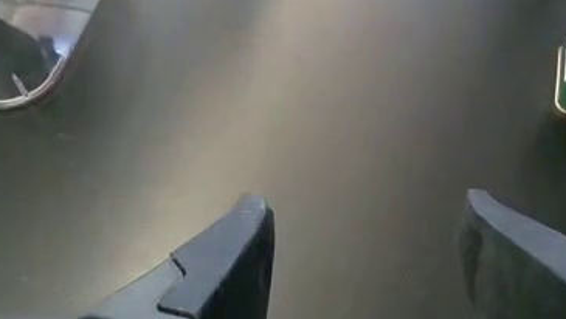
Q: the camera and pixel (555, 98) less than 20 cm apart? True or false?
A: False.
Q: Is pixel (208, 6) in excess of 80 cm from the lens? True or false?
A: False.
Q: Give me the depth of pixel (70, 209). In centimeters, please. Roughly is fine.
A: Looks like 26 cm.
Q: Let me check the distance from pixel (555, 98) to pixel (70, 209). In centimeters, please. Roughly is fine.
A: Close to 29 cm.
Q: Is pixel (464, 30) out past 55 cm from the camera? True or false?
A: False.
